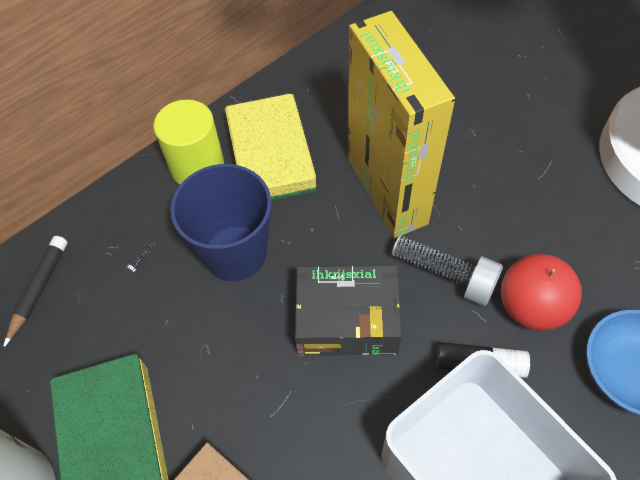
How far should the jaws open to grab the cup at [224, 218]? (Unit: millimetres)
Approximately 76 mm
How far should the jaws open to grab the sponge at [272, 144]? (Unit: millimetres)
Approximately 66 mm
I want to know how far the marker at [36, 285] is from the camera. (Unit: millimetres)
Approximately 575 mm
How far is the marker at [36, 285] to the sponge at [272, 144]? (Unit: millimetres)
Approximately 243 mm
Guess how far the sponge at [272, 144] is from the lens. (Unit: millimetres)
Approximately 628 mm
